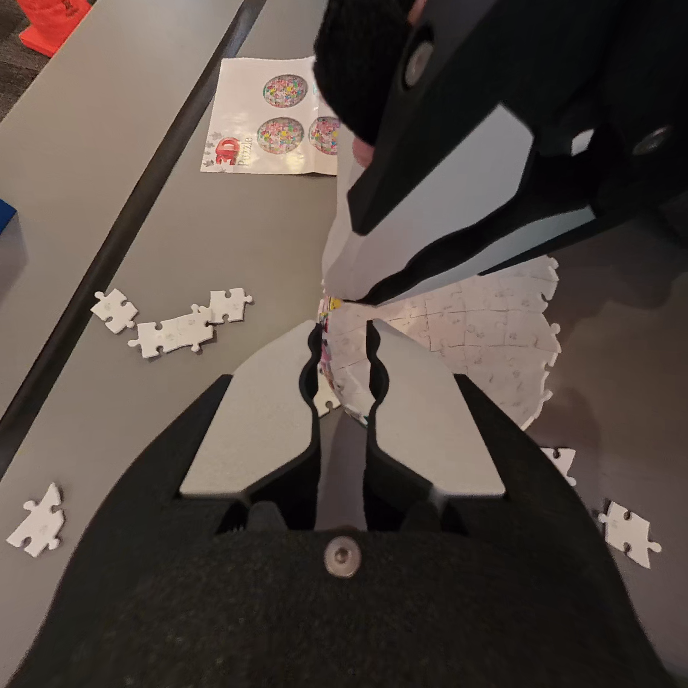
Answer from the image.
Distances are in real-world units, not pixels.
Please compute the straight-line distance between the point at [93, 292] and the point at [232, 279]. 11.1cm
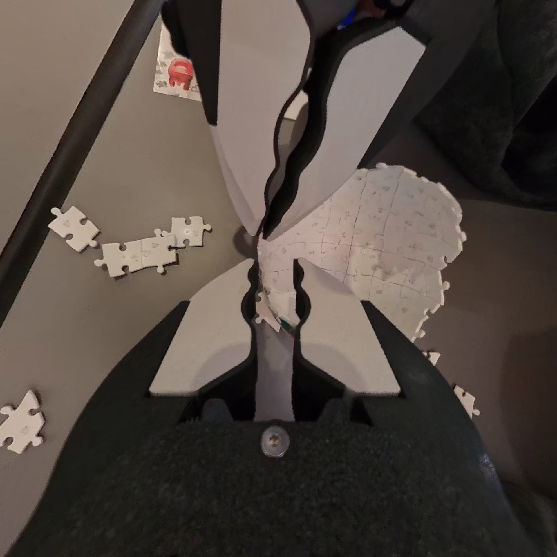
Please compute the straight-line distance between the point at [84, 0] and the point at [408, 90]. 32.7cm
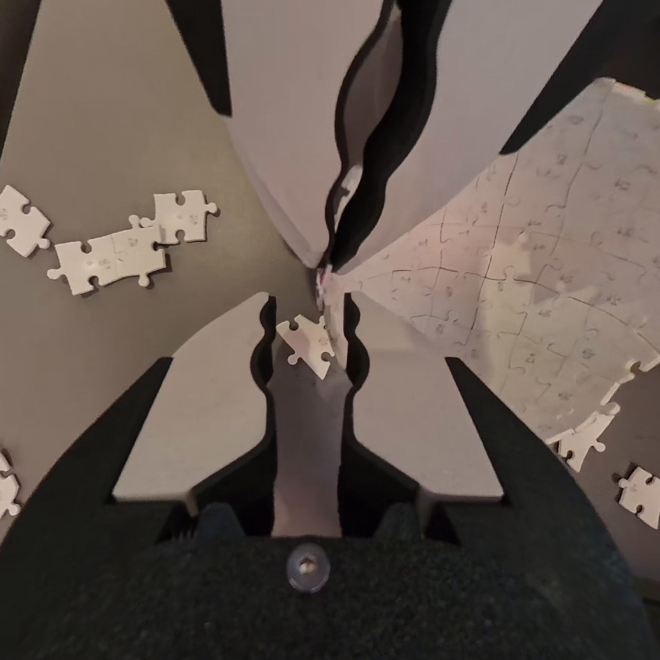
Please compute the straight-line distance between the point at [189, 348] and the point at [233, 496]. 4.3cm
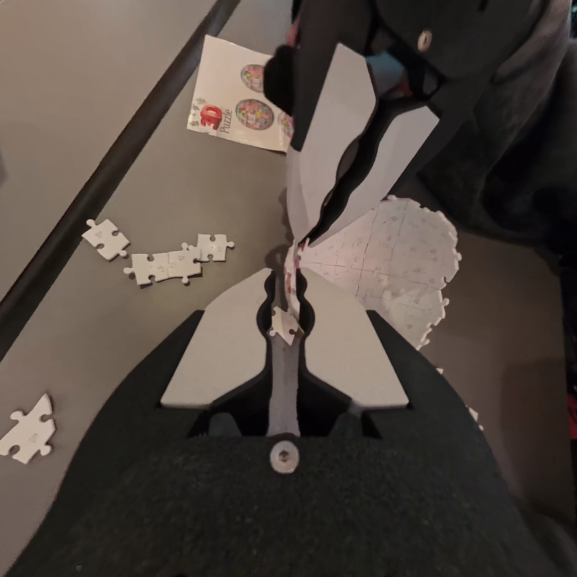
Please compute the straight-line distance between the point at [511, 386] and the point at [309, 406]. 35.2cm
